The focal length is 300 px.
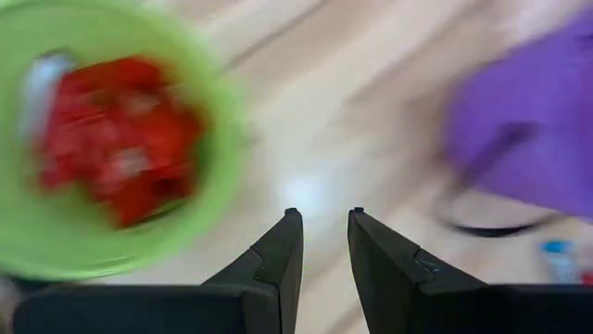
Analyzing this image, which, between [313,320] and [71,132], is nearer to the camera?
[71,132]

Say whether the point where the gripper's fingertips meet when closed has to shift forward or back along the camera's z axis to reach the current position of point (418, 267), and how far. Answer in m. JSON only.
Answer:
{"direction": "back", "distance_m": 0.045}

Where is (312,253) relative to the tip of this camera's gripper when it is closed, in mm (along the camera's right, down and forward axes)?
(4, 66, 194)

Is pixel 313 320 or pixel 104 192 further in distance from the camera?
pixel 313 320

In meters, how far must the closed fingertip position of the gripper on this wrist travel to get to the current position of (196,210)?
0.10

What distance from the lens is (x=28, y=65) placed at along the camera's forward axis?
6.70 inches

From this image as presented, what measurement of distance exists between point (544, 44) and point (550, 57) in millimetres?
25

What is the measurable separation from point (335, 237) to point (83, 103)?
240 millimetres

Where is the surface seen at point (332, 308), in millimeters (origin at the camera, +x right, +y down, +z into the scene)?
(35, 144, 311)

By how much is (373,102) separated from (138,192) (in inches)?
9.24

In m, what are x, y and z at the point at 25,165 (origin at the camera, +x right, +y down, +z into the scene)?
(-0.167, -0.003, 0.181)

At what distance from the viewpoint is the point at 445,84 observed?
1.102ft

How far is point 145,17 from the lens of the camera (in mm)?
160

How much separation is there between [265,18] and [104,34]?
152 millimetres

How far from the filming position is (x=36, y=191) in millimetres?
183

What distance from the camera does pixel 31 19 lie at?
0.15 m

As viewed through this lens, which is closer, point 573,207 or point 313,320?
point 573,207

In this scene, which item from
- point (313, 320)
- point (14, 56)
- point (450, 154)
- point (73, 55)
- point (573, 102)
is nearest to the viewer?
point (14, 56)

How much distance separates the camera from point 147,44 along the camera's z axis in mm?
178

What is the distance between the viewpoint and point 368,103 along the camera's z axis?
313 mm

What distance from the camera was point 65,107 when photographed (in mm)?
184

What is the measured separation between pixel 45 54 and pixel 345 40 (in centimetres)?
24.3

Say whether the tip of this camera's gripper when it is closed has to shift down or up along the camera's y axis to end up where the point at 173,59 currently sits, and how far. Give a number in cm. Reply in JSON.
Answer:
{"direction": "up", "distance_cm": 8.6}

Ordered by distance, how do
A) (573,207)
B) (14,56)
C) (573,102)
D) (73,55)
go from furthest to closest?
(573,207)
(573,102)
(73,55)
(14,56)

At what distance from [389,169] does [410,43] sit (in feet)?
0.46

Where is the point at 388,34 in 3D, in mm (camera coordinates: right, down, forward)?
(95, -143, 316)

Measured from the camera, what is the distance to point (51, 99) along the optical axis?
18.2 centimetres
